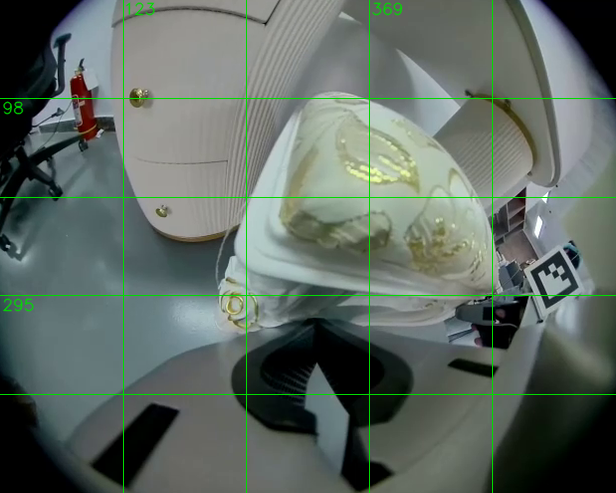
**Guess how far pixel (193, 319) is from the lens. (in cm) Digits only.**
27.9

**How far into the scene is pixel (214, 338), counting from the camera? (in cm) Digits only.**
28.0

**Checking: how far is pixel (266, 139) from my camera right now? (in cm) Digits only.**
25.3

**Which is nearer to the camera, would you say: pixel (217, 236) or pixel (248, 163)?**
pixel (248, 163)

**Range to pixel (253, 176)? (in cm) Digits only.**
31.3

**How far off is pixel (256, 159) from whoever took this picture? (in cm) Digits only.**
27.7

